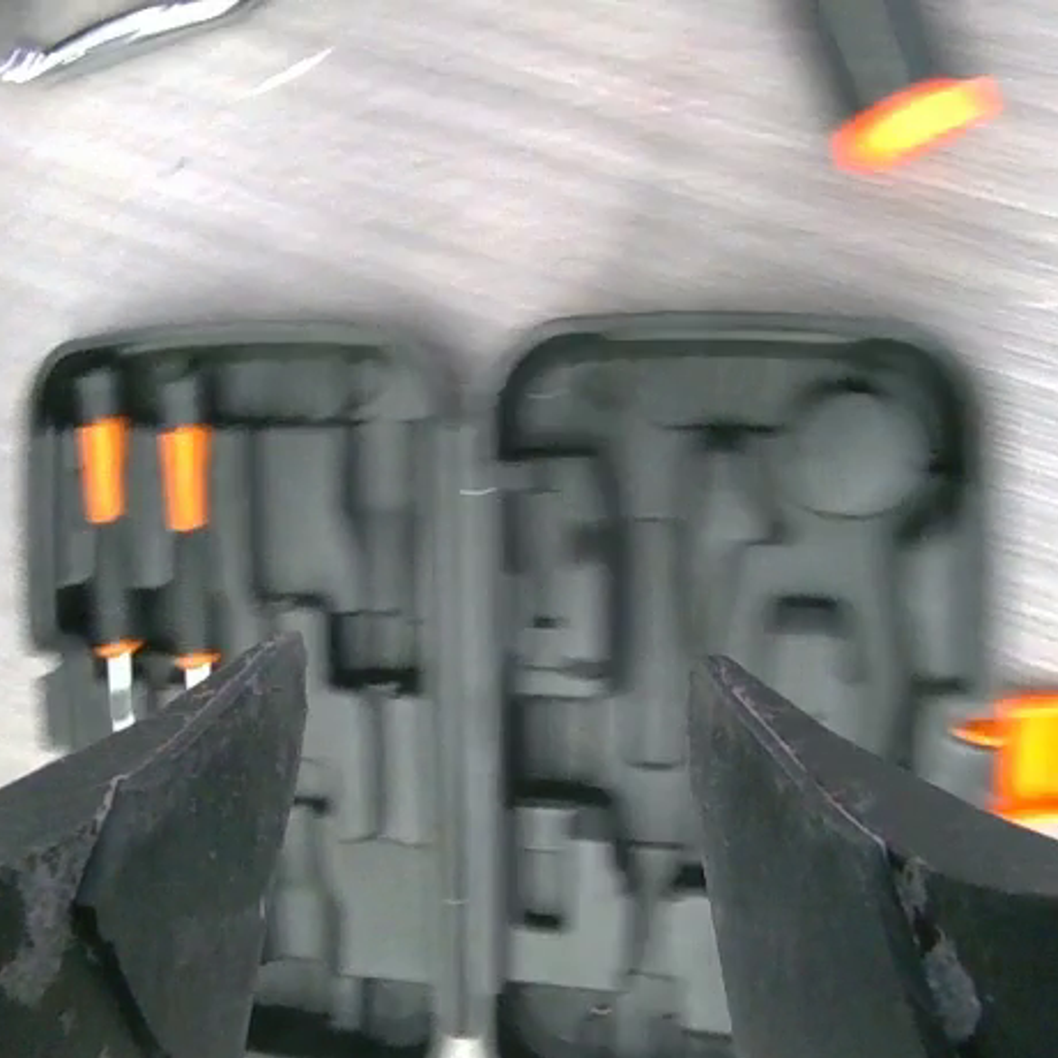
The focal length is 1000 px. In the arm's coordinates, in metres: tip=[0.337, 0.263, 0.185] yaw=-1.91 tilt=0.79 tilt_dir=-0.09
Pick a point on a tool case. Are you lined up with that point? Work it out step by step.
Tool case: at (698, 495)
Where the gripper would land, going straight down: (626, 548)
Gap right in the image: about 0.022 m
Gap up in the image: about 0.016 m
Image right, in the arm's axes = (cos(yaw), sin(yaw)) = (cos(-1.91), sin(-1.91)) = (-0.333, -0.943)
Image up, in the arm's axes = (-sin(yaw), cos(yaw)) = (0.943, -0.333)
Move = gap right * image right + gap up * image up = 0.022 * (-0.333, -0.943) + 0.016 * (0.943, -0.333) = (0.008, -0.026) m
Goal = tip + move = (0.337, 0.263) + (0.008, -0.026) = (0.345, 0.237) m
Length of the move = sqrt(0.008^2 + (-0.026)^2) = 0.027 m
Lined up (within 0.02 m)? 0.027 >= 0.02, so no
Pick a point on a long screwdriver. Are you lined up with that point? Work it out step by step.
Long screwdriver: at (95, 392)
Where the gripper would land, going straight down: (626, 548)
Gap right in the image: about -0.171 m
Gap up in the image: about 0.046 m
Image right, in the arm's axes = (cos(yaw), sin(yaw)) = (cos(-1.91), sin(-1.91)) = (-0.333, -0.943)
Image up, in the arm's axes = (-sin(yaw), cos(yaw)) = (0.943, -0.333)
Move = gap right * image right + gap up * image up = -0.171 * (-0.333, -0.943) + 0.046 * (0.943, -0.333) = (0.100, 0.146) m
Goal = tip + move = (0.337, 0.263) + (0.100, 0.146) = (0.437, 0.409) m
Length of the move = sqrt(0.100^2 + 0.146^2) = 0.177 m
Lined up (within 0.02 m)? 0.177 >= 0.02, so no
